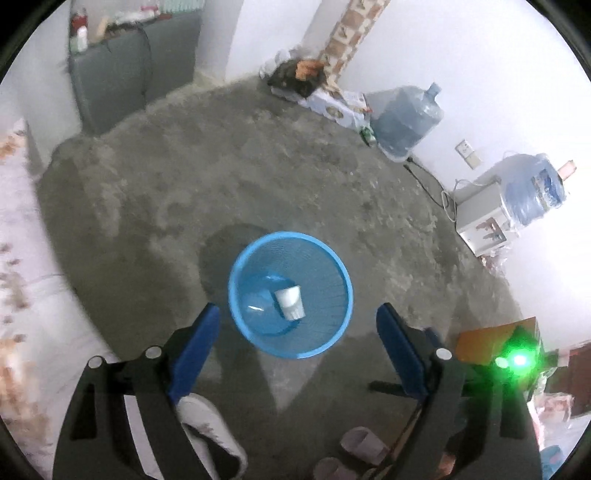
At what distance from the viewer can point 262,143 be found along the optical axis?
2.587 ft

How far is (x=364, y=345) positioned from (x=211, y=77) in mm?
1344

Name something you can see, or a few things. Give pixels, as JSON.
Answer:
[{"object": "white water dispenser", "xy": [484, 217]}, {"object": "big blue water jug", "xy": [406, 118]}, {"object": "grey cabinet", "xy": [122, 82]}]

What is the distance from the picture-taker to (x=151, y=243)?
539 mm

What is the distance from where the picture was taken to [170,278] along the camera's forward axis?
0.529m

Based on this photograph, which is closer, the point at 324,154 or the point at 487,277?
the point at 324,154

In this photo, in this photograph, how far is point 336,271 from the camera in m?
0.480

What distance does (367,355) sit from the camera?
0.637 metres

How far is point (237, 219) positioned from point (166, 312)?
1.091 feet

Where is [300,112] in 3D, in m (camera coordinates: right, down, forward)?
(0.023, -0.644, 0.940)

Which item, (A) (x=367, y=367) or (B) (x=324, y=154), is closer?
(A) (x=367, y=367)

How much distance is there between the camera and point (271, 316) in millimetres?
528

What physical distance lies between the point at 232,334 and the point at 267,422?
0.877ft

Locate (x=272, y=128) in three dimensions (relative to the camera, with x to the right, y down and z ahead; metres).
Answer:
(-0.096, -0.490, 0.836)

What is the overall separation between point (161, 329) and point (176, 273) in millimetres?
153

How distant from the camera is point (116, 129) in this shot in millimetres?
598

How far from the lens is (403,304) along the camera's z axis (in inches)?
29.71
